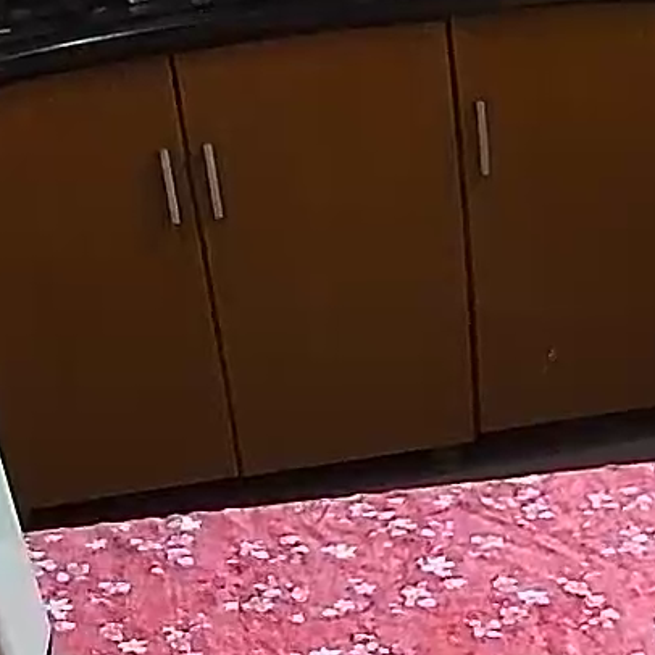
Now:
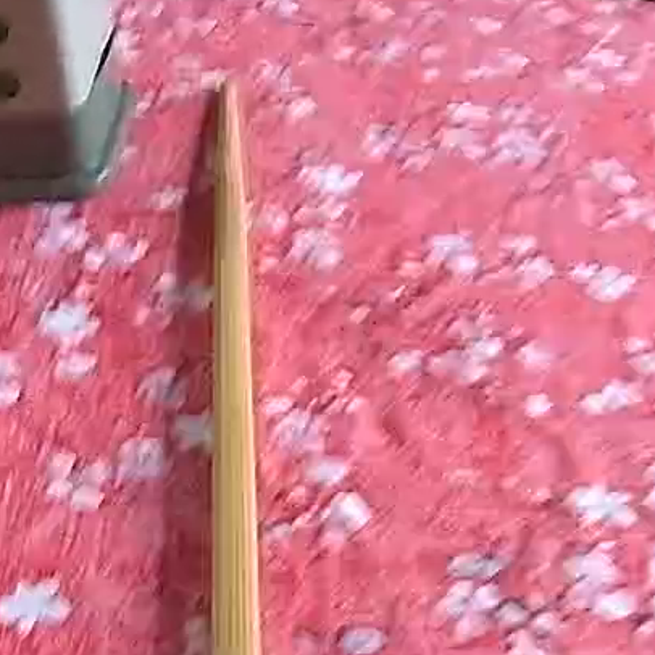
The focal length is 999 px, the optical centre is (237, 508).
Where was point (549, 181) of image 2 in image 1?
out of view
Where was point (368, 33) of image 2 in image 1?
[248, 580]
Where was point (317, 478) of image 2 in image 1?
out of view
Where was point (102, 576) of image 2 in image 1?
out of view
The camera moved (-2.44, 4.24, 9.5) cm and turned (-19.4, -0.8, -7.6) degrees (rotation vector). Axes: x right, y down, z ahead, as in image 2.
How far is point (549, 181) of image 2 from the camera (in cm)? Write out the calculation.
In image 1: out of view, so can't triangulate
Depth: about 22.0 cm
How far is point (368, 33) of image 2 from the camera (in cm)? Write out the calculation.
In image 1: (248, 580)
Lens distortion: too large to triangulate
Depth: about 27.3 cm
